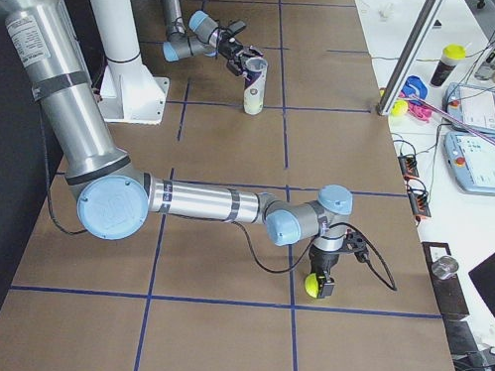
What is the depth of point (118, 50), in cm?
123.1
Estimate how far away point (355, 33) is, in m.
1.772
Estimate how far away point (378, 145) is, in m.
1.349
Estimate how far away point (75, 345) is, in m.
0.952
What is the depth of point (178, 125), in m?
1.402
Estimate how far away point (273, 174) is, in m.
1.270
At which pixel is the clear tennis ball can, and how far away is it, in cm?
(256, 70), 128.3 cm
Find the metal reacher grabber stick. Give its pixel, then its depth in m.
(468, 128), 1.502 m
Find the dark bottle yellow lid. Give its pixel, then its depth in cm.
(451, 54), 156.1 cm
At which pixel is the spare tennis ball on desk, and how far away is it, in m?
(399, 108), 1.552 m
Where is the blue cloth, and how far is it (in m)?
(414, 85), 1.687 m
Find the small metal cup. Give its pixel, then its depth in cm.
(443, 268), 108.1 cm
